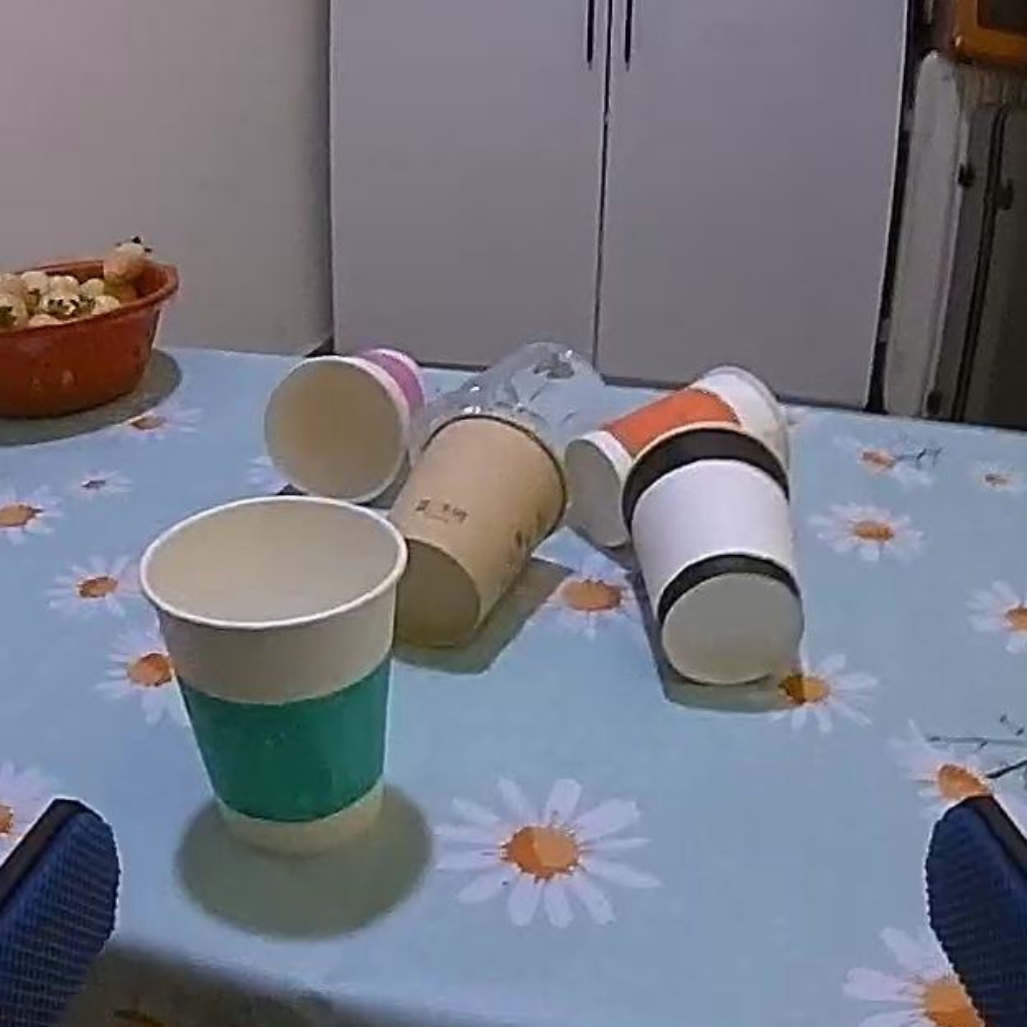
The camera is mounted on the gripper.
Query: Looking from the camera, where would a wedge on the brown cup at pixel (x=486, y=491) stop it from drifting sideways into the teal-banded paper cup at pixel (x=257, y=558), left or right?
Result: left
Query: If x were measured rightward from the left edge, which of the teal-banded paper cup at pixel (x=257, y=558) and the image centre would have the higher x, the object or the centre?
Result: the centre
